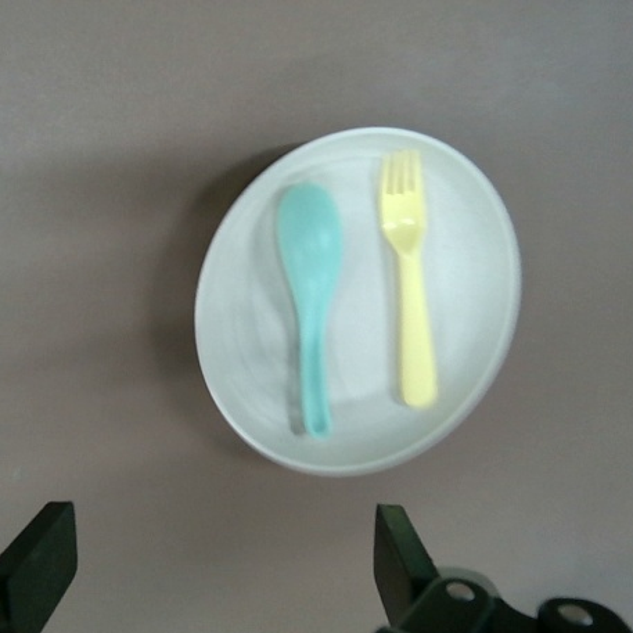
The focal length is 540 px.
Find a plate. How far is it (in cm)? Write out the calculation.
Pixel: (247, 328)
Edge pixels: (358, 129), (358, 474)
Span in the image = 474 - 129 = 345 px
Physical span ≈ 20.1 cm
Depth = focal length * physical span / span in the image = 540 * 20.1 / 345 = 31.5 cm
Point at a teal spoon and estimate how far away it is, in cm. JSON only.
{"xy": [308, 220], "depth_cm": 28.5}
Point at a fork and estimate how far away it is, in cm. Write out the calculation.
Pixel: (403, 215)
Edge pixels: (397, 152), (419, 407)
Span in the image = sqrt((419 - 397)^2 + (407 - 152)^2) = 256 px
Physical span ≈ 15.6 cm
Depth = focal length * physical span / span in the image = 540 * 15.6 / 256 = 32.9 cm
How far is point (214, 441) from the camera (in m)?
0.317
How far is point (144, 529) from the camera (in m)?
0.319
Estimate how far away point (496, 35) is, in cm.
29.7
